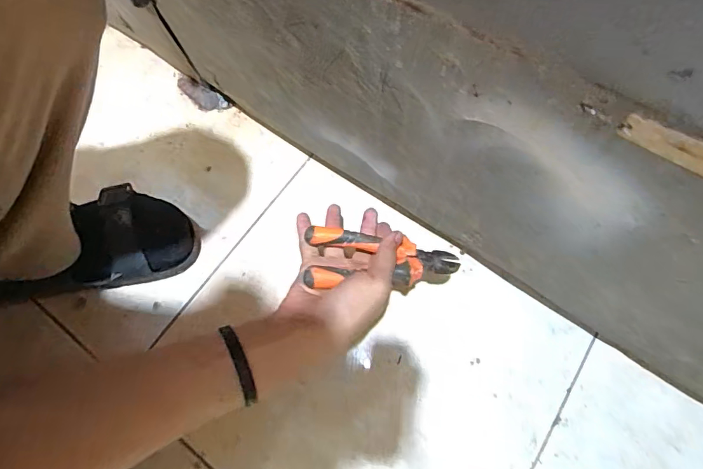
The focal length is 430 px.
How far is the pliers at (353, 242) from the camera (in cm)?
41.9
